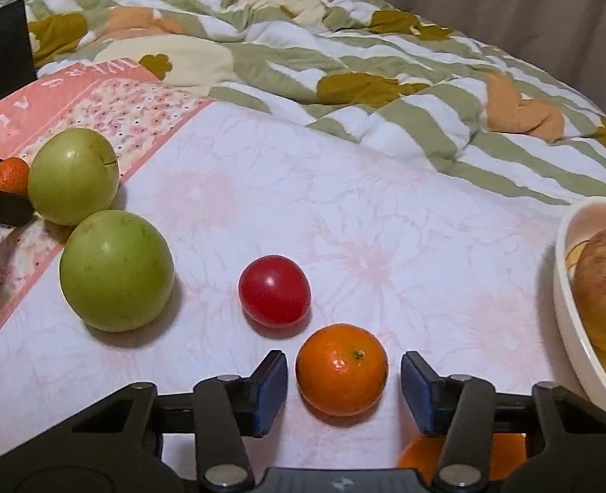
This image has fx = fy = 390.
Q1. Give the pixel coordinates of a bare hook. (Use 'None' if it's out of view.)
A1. None

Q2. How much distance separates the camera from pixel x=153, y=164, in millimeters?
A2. 241 mm.

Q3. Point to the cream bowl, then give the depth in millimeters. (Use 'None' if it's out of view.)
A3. x=566, y=279, 173 mm

